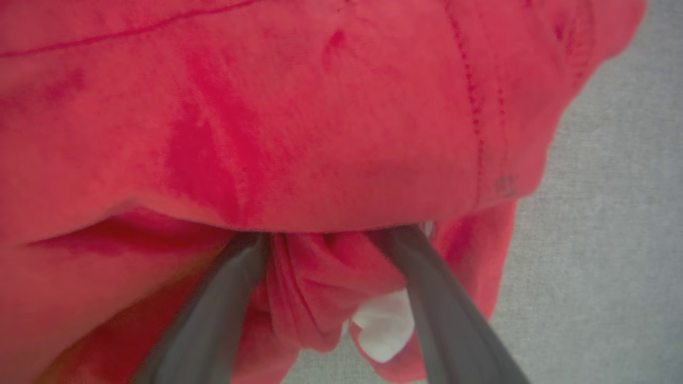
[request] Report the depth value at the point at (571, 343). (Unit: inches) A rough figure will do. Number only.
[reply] 5
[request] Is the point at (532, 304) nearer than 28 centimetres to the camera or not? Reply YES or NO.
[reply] YES
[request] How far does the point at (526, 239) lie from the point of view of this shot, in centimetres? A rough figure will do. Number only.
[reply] 11
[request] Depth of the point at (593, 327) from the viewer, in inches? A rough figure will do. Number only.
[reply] 5
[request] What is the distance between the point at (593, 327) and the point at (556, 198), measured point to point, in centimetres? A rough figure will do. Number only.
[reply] 8
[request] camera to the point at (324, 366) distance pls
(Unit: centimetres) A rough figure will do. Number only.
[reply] 12
